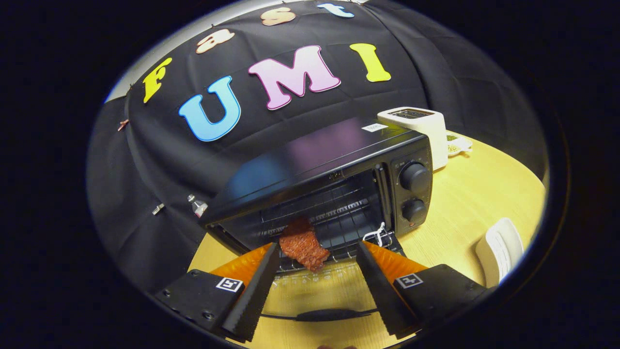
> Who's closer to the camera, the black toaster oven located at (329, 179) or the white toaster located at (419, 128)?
the black toaster oven
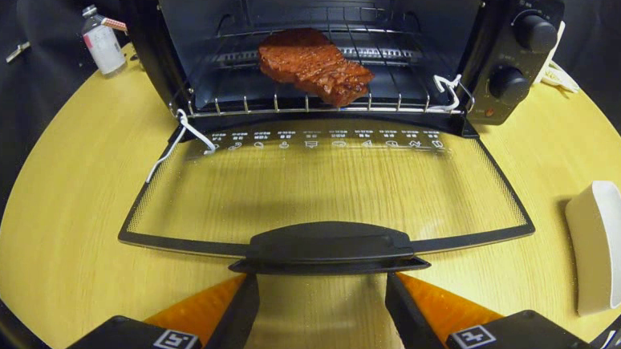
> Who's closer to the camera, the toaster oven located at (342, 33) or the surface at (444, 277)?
the surface at (444, 277)
